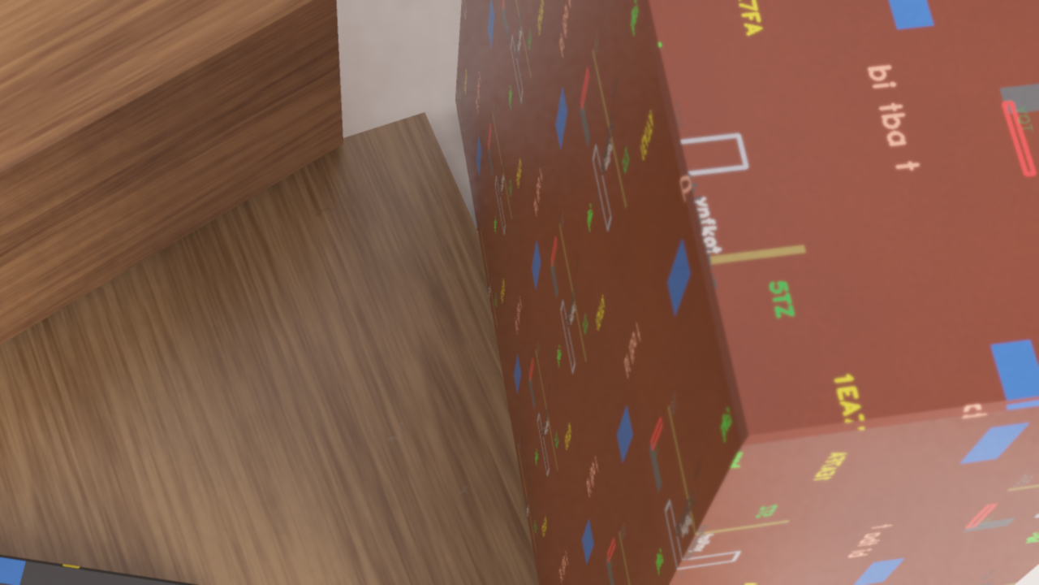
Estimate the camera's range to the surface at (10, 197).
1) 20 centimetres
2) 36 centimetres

2

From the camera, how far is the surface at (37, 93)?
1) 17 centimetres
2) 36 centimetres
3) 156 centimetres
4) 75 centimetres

2

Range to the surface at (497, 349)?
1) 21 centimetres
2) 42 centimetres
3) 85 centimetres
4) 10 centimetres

2

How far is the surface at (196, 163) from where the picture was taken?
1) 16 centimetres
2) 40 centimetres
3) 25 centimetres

2

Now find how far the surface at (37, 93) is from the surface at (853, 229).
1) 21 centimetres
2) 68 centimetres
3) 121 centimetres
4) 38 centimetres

1

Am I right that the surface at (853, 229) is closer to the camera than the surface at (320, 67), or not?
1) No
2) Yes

2

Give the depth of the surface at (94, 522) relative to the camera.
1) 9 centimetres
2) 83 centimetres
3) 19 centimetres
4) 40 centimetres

4

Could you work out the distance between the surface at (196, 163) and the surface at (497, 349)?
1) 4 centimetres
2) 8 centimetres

2

